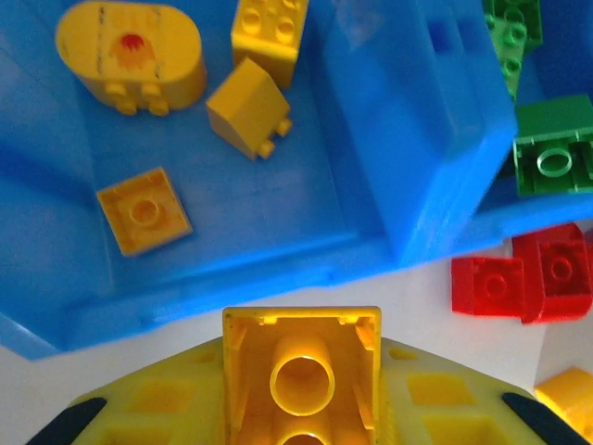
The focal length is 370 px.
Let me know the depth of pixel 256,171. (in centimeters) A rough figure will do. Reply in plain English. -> The z-distance from the camera to pixel 256,171 is 20 cm.
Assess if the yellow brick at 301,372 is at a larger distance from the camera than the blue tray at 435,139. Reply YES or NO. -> NO
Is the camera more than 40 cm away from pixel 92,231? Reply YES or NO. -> NO
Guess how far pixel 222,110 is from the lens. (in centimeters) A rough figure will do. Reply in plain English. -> The estimated depth of pixel 222,110 from the camera is 17 cm.
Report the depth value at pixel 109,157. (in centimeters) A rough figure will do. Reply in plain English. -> Pixel 109,157 lies at roughly 19 cm from the camera.
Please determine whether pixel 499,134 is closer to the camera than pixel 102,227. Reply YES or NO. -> YES
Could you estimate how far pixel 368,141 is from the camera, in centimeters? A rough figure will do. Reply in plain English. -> Seen from the camera, pixel 368,141 lies at a depth of 15 cm.
